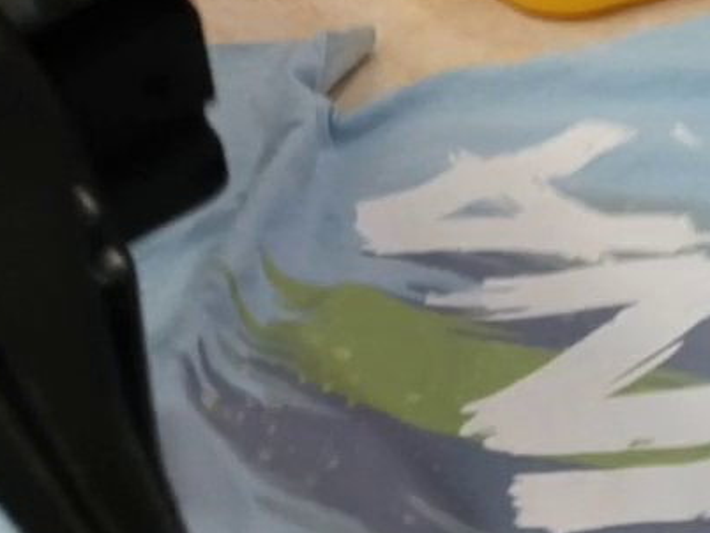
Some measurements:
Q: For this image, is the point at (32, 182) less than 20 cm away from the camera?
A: yes
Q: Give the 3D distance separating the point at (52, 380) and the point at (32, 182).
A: ~2.4 cm
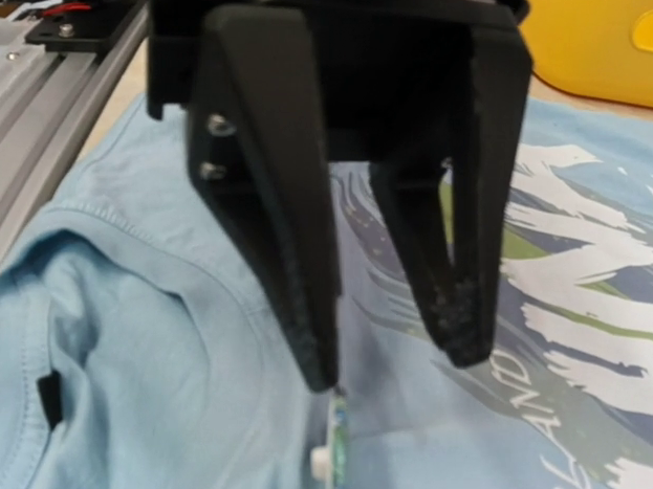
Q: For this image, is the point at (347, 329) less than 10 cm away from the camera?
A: no
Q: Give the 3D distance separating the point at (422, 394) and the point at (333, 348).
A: ~8.9 cm
